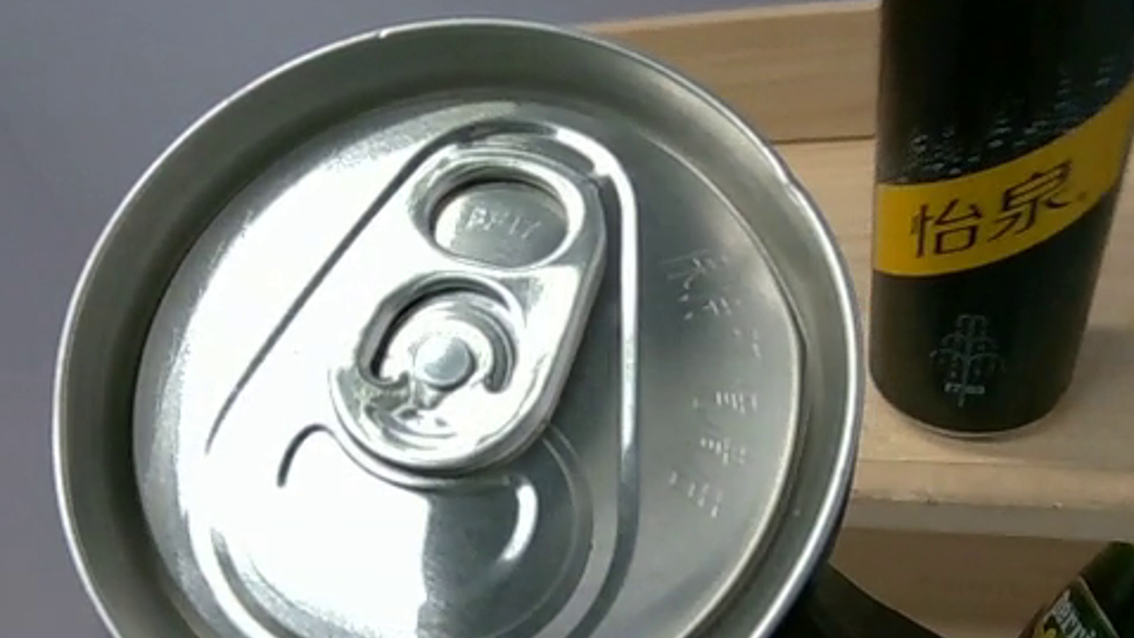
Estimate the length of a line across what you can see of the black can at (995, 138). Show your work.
Actual span: about 5.3 cm
Edge pixels: (875, 134), (1129, 144)
Span in pixels = sqrt((1129 - 875)^2 + (144 - 134)^2) = 254 px
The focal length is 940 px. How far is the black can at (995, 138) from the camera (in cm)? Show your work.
Depth = focal length * actual span / span in pixels = 940 * 5.3 / 254 = 19.6 cm
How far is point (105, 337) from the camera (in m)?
0.09
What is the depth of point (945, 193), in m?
0.21
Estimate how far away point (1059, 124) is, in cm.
19.1
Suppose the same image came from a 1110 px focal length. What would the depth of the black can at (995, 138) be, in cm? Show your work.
Depth = focal length * actual span / span in pixels = 1110 * 5.3 / 254 = 23.2 cm
